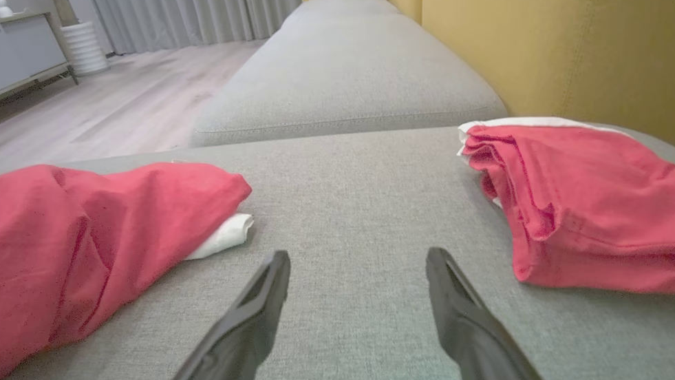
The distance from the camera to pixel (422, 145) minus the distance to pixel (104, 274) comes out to 161 mm.
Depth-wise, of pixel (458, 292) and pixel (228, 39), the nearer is pixel (458, 292).
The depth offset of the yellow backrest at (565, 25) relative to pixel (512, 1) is -136 mm.
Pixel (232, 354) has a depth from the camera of 67 mm.
